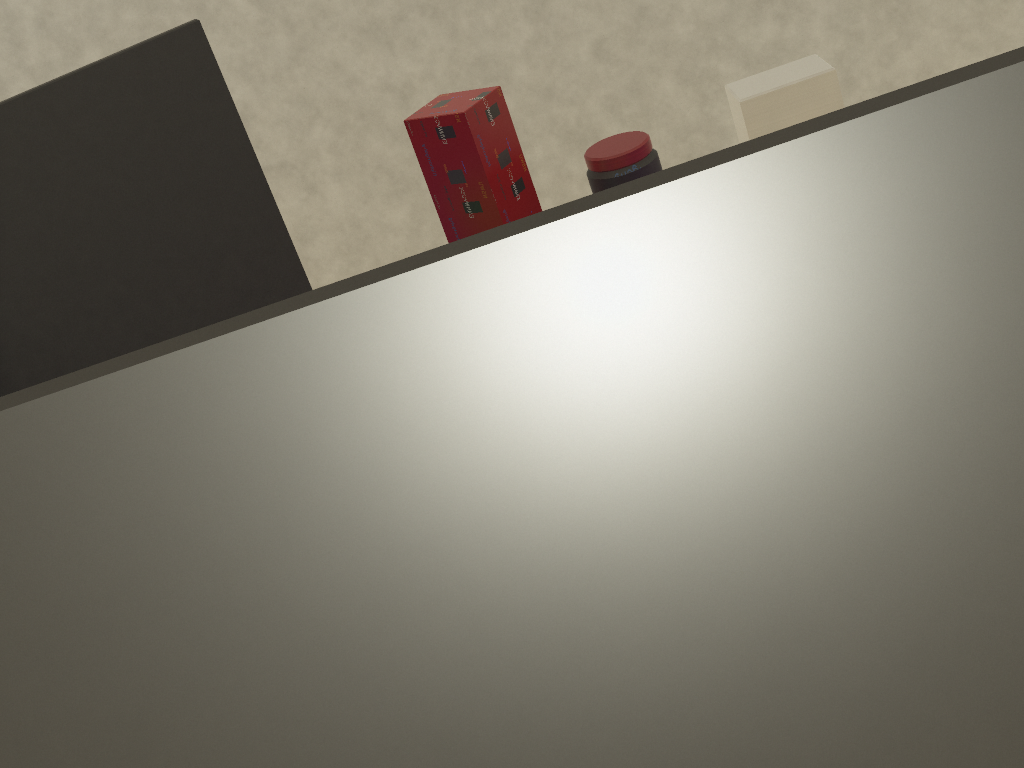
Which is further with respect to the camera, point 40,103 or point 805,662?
point 40,103

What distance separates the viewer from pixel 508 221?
140.9 centimetres

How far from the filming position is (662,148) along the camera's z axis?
3603 mm

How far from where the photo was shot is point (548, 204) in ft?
12.174

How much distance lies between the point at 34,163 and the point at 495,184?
20.72 inches

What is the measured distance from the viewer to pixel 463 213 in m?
1.422

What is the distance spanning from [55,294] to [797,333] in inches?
20.57

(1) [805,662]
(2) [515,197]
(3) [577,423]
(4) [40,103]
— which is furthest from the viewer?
(2) [515,197]

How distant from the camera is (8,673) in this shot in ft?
2.528

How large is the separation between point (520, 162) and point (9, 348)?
593 mm

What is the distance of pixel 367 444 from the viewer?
733 mm

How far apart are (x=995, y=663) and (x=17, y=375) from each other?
0.651 metres

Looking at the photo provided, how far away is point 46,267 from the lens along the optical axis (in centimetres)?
98.1

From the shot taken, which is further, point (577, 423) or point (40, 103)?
point (40, 103)

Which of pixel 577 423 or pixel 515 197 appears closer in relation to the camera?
pixel 577 423

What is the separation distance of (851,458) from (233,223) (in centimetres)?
48.9

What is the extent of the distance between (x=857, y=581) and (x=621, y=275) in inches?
8.90

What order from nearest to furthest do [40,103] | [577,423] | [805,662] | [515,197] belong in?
1. [577,423]
2. [805,662]
3. [40,103]
4. [515,197]

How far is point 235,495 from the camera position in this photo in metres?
0.738

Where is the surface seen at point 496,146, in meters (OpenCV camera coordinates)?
(-0.015, -0.227, 1.393)

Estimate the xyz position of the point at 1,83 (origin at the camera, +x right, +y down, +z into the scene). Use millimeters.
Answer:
(-1307, -770, 3738)

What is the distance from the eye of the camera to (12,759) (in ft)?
2.604

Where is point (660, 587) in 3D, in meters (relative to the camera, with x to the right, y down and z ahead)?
(0.080, 0.109, 0.784)
